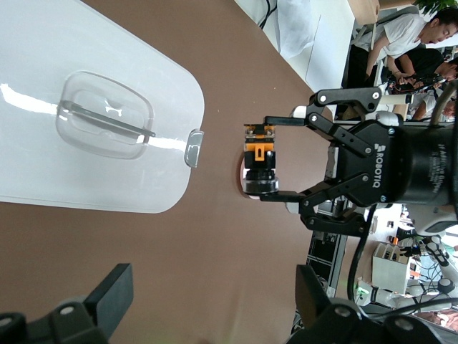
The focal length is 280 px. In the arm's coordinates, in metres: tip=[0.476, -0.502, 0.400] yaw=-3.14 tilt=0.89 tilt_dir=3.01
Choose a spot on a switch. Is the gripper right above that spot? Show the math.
Switch: at (259, 160)
Going straight down, the gripper lands at: (55, 205)
Offset right in the picture ≈ 0.091 m
Offset up in the picture ≈ 0.059 m
Picture right, in the arm's axes = (cos(yaw), sin(yaw)) = (cos(-3.14), sin(-3.14)) = (-1.000, -0.002)
Picture up, in the arm's axes = (-sin(yaw), cos(yaw)) = (0.002, -1.000)
Move = offset right · picture right + offset up · picture up = 0.091 · (-1.000, -0.002) + 0.059 · (0.002, -1.000) = (-0.091, -0.059) m
Goal = tip + move = (0.476, -0.502) + (-0.091, -0.059) = (0.385, -0.561) m
Distance to move = √((-0.091)² + (-0.059)²) = 0.108 m
Lined up (within 0.02 m)? 0.108 ≥ 0.02, so no
